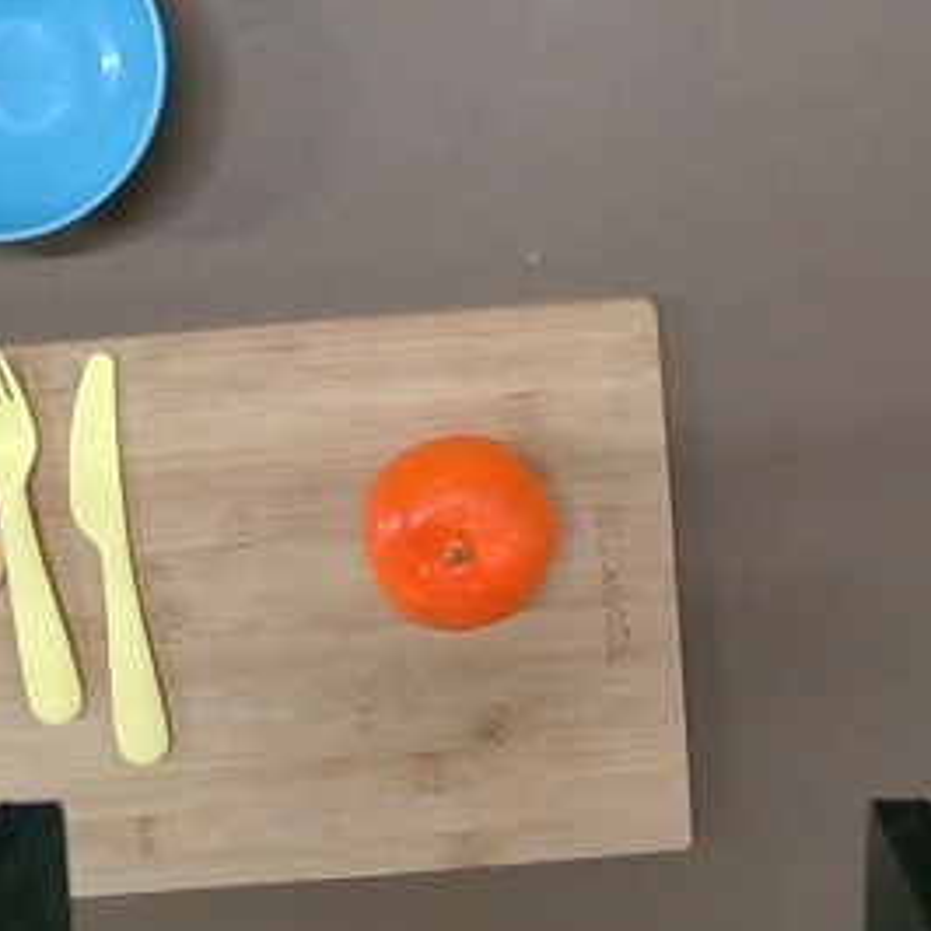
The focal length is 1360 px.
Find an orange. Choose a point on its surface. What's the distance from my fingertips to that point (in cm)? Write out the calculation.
Where the fingertips would meet: pixel (472, 832), depth ≈ 16.4 cm
Orange: pixel (463, 530), depth ≈ 50.4 cm
Ahead = object depth − fingertip depth = 50.4 − 16.4 = 34.0 cm
Right of the fingertips ≈ -2.4 cm
Down from the fingertips ≈ 1.6 cm
Distance = √(ahead² + right² + down²) = √(34.0² + (-2.4)² + 1.6²) = 34.1 cm
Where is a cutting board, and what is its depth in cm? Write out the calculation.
Pixel: (348, 740)
Edge pixels: (267, 326), (307, 877)
Size in the image = √((307 − 267)² + (877 − 326)²) = 552 px
Actual size ≈ 23.7 cm
Distance = focal length × actual size / size in the image = 1360 × 23.7 / 552 = 58.4 cm
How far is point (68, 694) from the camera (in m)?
0.563
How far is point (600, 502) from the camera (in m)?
0.564
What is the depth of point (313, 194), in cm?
56.3
